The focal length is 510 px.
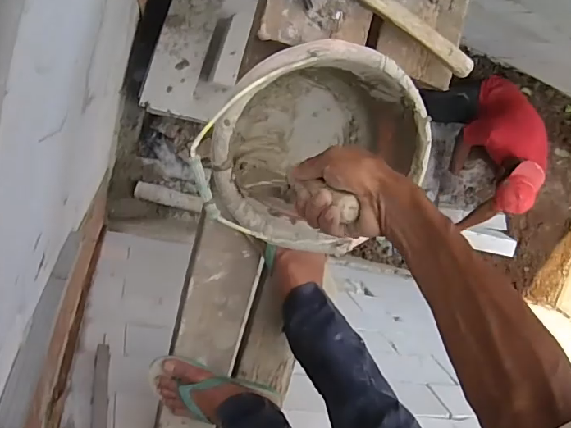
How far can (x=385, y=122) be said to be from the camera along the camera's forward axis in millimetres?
732

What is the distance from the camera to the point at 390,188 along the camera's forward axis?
45.6 cm

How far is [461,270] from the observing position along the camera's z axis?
1.255 feet

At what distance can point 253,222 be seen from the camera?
25.11 inches

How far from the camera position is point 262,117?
0.714 m

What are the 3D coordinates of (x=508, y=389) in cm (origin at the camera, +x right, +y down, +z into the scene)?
(15.8, 11.6, 31.5)

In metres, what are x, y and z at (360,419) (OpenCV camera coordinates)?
(0.103, 0.270, 0.628)

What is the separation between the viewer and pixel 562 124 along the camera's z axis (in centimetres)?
286.2

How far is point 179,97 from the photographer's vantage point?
1850 millimetres

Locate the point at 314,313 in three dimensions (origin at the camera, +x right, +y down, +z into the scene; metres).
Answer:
(0.045, 0.152, 0.766)

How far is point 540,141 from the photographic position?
2.186 meters

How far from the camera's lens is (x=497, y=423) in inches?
12.38
